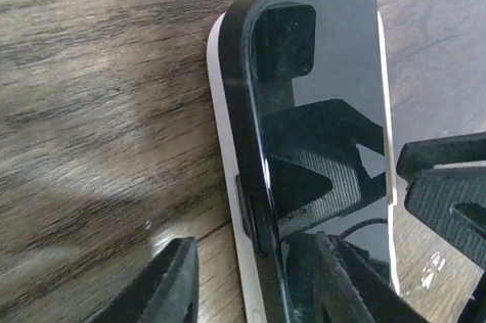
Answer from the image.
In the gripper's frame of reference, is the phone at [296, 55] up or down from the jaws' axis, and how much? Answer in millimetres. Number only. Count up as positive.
42
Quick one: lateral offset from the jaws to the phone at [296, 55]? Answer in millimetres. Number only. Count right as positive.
10
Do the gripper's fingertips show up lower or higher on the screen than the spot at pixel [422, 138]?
Lower
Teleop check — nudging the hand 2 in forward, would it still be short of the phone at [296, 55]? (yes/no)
No
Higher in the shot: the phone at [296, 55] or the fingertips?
The phone at [296, 55]
